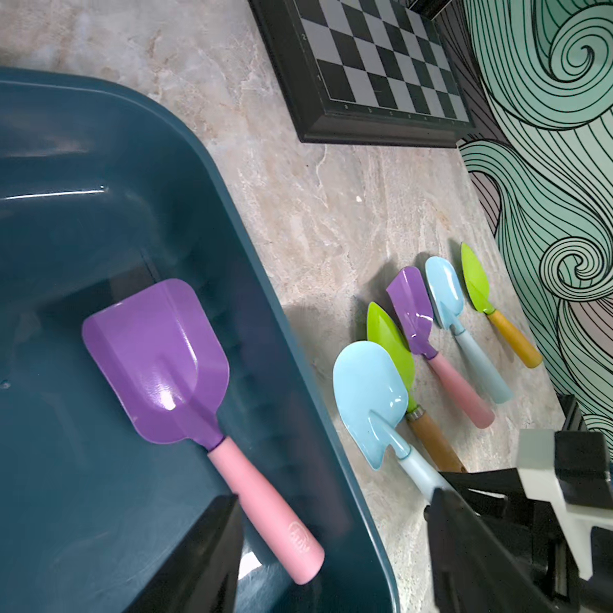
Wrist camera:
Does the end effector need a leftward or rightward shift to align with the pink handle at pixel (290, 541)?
left
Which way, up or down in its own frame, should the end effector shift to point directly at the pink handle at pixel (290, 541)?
down
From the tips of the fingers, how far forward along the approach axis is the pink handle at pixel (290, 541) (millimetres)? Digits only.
71
